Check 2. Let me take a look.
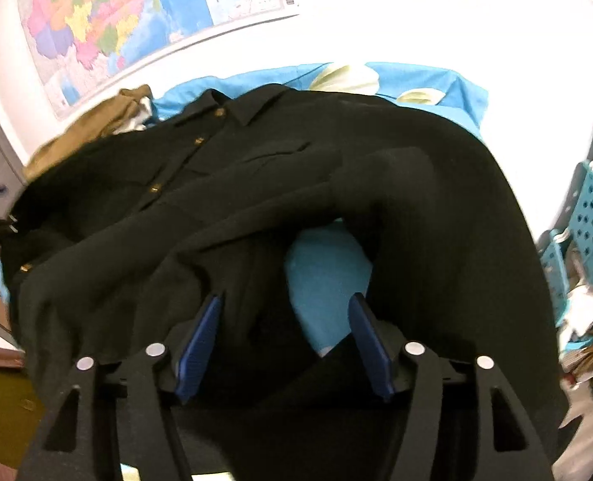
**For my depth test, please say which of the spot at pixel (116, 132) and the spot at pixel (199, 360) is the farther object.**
the spot at pixel (116, 132)

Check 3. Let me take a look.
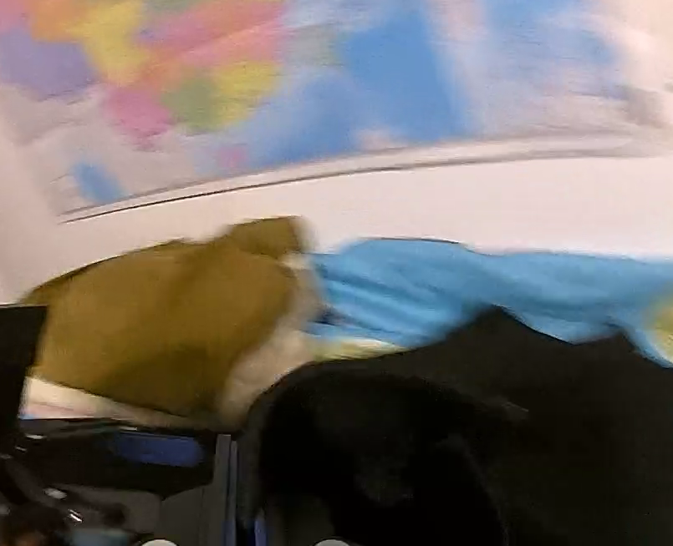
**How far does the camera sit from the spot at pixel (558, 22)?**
12.6 inches

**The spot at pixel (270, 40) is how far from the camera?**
18.0 inches

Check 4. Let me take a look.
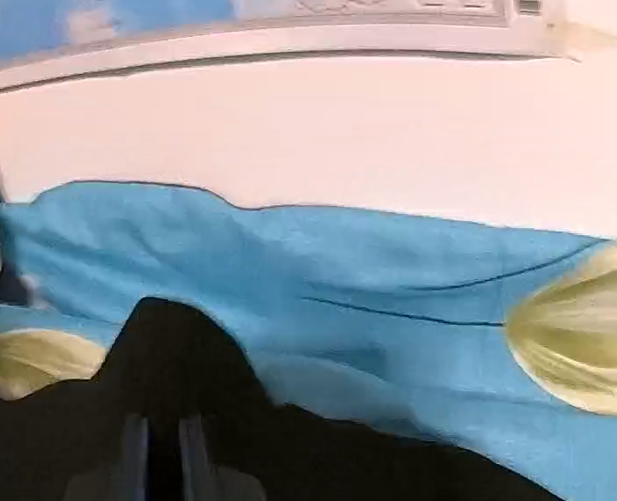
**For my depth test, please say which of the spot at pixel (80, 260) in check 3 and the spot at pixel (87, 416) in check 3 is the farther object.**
the spot at pixel (80, 260) in check 3

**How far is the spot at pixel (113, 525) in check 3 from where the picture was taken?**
6.8 inches

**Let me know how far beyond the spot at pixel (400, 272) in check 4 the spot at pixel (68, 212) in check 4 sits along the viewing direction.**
1.9 inches

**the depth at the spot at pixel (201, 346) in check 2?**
3.1 inches

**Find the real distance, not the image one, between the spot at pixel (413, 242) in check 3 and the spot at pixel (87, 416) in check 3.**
13.7 inches

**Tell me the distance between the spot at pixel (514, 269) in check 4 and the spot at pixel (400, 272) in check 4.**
2.5 inches

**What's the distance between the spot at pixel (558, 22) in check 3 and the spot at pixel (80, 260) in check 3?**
36.8 inches

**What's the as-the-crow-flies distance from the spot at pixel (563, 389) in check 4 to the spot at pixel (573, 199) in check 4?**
4.3 inches

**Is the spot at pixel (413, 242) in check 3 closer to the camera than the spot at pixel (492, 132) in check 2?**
no

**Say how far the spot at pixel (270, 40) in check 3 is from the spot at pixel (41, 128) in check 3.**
21.1 inches

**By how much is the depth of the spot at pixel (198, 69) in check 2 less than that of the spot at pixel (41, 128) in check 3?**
14.4 inches

